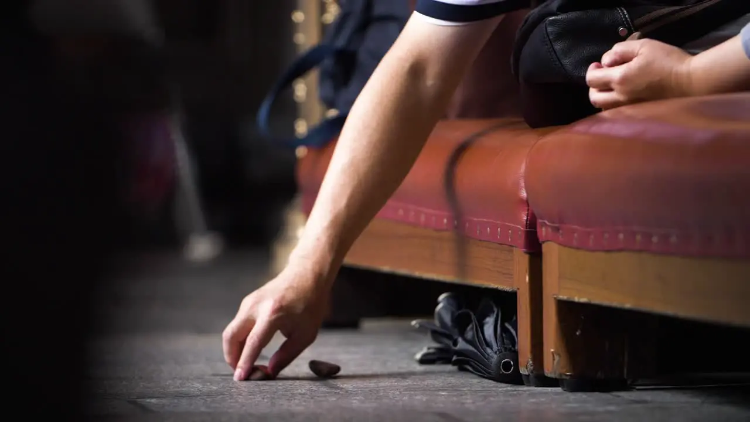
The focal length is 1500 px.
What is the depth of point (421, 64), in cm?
248.7
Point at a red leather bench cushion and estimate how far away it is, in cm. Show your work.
Position in the image: (473, 181)
Endpoints: (297, 177), (522, 184)
Size in the image = sqrt((522 - 297)^2 + (184 - 177)^2) = 225 px
Actual size: about 38.0 cm
Depth = focal length * actual size / size in the image = 1500 * 38.0 / 225 = 253.3 cm
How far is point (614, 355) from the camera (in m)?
2.32
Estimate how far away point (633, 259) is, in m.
2.12
